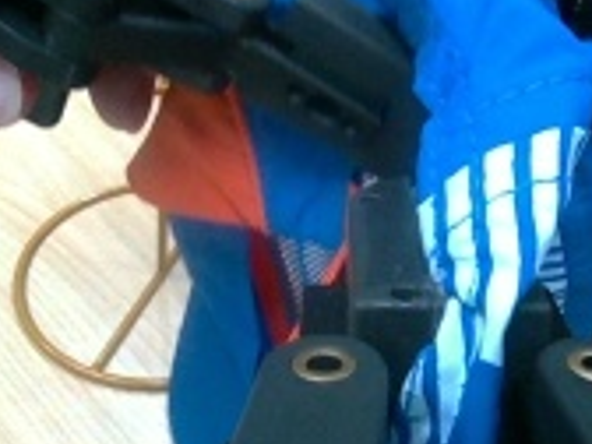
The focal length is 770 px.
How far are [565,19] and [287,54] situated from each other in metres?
1.946

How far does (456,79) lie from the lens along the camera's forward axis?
96 millimetres

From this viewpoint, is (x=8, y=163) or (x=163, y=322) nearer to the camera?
(x=163, y=322)

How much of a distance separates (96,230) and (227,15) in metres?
0.367

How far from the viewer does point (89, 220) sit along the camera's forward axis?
1.553ft

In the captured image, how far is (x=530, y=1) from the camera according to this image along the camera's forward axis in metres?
0.096

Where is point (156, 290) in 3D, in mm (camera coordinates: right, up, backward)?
(-77, -38, -436)

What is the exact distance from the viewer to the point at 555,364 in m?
0.071

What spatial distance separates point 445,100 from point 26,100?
74 mm

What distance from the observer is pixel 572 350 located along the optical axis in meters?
0.073

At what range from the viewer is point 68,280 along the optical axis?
1.427ft

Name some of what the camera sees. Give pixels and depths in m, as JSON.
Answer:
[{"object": "striped fabric", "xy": [442, 318], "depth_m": 0.082}]

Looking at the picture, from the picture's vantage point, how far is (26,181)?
1.622ft

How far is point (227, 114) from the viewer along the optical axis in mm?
150

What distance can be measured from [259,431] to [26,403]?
13.51 inches

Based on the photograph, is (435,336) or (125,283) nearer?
(435,336)

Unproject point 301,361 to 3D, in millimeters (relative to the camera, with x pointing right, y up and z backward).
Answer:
(1, -13, -72)

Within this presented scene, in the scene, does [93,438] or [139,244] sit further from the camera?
[139,244]
